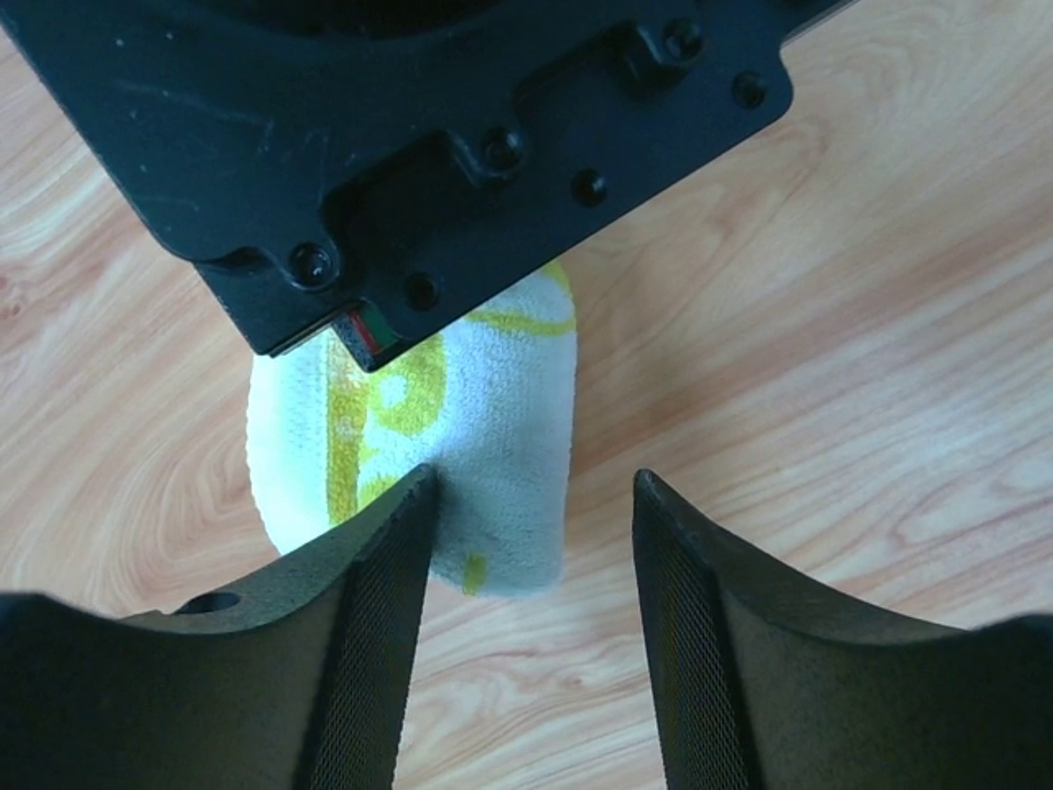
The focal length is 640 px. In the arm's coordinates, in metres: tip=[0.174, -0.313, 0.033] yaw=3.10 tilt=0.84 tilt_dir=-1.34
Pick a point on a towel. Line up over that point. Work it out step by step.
Towel: pixel (473, 404)
Going straight down, the gripper lands at: (532, 488)
Offset right in the picture ≈ -0.010 m
Offset up in the picture ≈ 0.020 m
Picture right, in the arm's axes = (cos(yaw), sin(yaw)) = (cos(3.10), sin(3.10)) = (-0.999, 0.042)
Picture up, in the arm's axes = (-sin(yaw), cos(yaw)) = (-0.042, -0.999)
Move = offset right * picture right + offset up * picture up = -0.010 * (-0.999, 0.042) + 0.020 * (-0.042, -0.999) = (0.009, -0.020) m
Target = tip + move = (0.174, -0.313) + (0.009, -0.020) = (0.183, -0.333) m
Distance to move = sqrt(0.009^2 + (-0.020)^2) = 0.022 m
Lined up before moving (within 0.02 m)? 0.022 >= 0.02, so no
